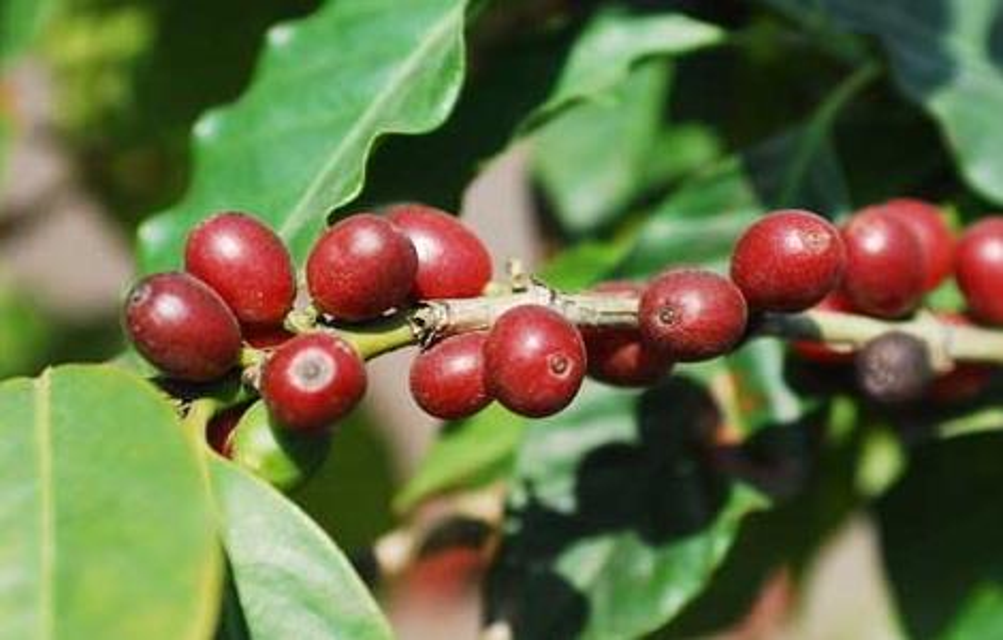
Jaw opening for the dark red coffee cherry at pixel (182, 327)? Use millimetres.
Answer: about 11 millimeters
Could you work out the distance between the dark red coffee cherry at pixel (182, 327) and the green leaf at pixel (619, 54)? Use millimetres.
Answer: about 137 millimeters
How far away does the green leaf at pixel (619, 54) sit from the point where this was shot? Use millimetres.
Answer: about 499 millimeters
